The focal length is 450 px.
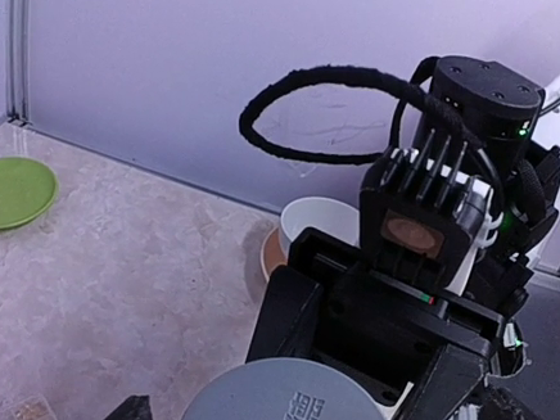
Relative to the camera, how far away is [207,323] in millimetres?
466

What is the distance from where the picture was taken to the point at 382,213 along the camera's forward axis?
13.2 centimetres

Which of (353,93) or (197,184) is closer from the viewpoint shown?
(353,93)

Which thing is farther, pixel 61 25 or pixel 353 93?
pixel 61 25

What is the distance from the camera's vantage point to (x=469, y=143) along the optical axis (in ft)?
0.425

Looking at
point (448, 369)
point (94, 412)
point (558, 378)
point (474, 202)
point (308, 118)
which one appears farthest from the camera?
point (308, 118)

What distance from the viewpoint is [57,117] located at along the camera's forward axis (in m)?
0.744

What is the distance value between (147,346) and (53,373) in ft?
0.323

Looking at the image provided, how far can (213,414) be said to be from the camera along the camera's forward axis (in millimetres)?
97

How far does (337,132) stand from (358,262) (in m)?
0.476

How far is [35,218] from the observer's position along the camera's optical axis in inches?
20.39

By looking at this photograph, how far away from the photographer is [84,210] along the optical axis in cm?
55.8

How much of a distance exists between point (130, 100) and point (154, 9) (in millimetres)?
156

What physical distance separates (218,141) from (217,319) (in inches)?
12.35

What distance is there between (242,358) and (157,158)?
0.414 metres

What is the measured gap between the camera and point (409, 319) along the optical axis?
6.52 inches

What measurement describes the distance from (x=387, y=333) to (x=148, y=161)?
64.4 centimetres

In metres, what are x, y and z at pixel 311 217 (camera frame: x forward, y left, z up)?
(0.540, -0.037, -0.009)

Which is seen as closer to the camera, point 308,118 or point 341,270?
point 341,270

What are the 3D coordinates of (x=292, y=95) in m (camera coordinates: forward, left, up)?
(0.627, -0.016, 0.161)

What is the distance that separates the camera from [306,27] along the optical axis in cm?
56.9

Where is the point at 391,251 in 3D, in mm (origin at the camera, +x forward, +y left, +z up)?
(150, -37, -14)

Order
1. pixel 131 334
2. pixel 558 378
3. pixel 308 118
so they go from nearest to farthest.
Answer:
pixel 131 334, pixel 558 378, pixel 308 118
